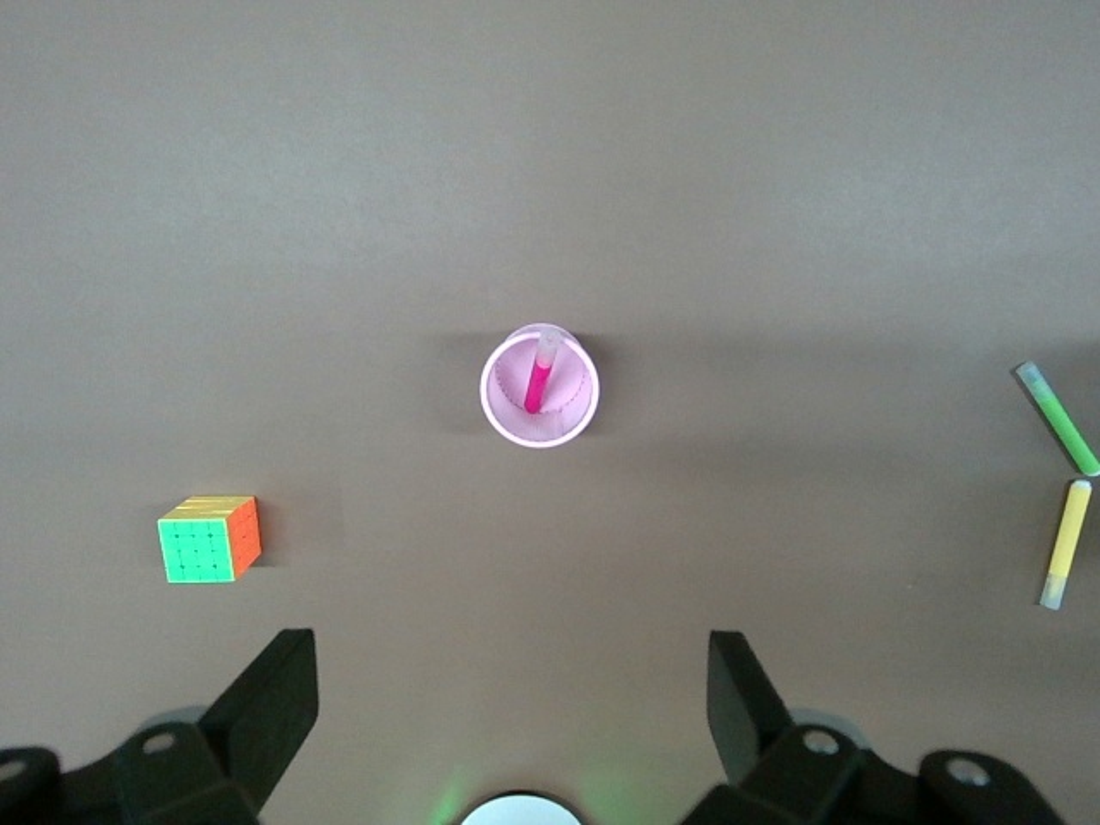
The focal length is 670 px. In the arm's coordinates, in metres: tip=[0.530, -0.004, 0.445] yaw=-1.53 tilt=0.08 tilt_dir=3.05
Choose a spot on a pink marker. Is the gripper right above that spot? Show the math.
Pink marker: pixel (547, 342)
Going straight down, the gripper lands at: (549, 407)
Error right in the picture ≈ 0.002 m
Error up in the picture ≈ 0.063 m
Picture right, in the arm's axes = (cos(yaw), sin(yaw)) = (cos(-1.53), sin(-1.53)) = (0.041, -0.999)
Picture up, in the arm's axes = (-sin(yaw), cos(yaw)) = (0.999, 0.041)
Move = error right × picture right + error up × picture up = 0.002 × (0.041, -0.999) + 0.063 × (0.999, 0.041) = (0.063, 0.001) m
Target = tip + move = (0.530, -0.004) + (0.063, 0.001) = (0.593, -0.003) m
Length of the move = √(0.063² + 0.001²) = 0.063 m
Lined up (within 0.02 m)? 0.063 ≥ 0.02, so no
